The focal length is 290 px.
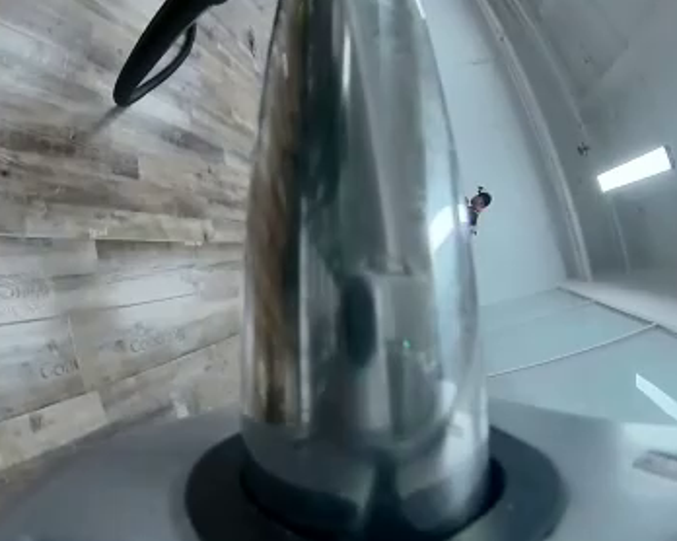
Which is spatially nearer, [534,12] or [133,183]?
[133,183]

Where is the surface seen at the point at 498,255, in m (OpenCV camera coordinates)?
(2.345, -0.182, 3.969)

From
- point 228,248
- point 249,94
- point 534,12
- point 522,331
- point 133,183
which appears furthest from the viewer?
point 534,12

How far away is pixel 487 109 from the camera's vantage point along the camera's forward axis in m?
3.770

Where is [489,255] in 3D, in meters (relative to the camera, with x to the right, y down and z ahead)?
(2.207, -0.186, 4.013)

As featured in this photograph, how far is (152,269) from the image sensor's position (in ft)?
2.892

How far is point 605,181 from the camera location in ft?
7.786

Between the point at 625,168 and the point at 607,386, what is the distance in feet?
6.940

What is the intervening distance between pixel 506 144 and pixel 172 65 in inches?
171.35

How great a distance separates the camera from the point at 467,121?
388.4cm

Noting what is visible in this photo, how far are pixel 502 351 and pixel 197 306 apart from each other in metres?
2.418

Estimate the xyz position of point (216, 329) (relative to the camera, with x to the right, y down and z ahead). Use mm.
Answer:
(-464, 231, 1094)

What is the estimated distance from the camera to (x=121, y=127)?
2.667ft

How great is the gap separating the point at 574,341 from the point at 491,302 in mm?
2145

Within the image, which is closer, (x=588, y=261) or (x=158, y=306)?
(x=158, y=306)

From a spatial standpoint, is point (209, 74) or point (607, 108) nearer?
point (209, 74)

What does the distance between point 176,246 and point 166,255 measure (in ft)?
0.204

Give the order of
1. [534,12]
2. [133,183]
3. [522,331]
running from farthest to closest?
[534,12]
[522,331]
[133,183]

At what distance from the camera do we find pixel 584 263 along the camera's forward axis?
3210 millimetres

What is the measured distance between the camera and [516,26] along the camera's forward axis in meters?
3.168

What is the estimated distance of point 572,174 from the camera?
128.91 inches

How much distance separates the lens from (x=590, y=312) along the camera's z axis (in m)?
2.344

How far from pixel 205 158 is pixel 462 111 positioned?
4.126 meters
